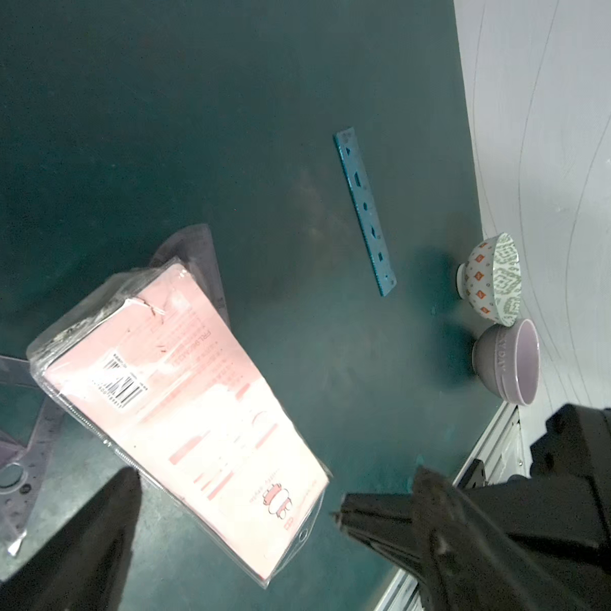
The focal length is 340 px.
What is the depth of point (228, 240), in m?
0.232
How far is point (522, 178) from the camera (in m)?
0.546
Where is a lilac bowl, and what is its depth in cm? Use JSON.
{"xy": [505, 357], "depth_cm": 45.2}
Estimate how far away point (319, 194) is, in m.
0.295
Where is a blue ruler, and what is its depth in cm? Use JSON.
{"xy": [363, 198], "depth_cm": 33.5}
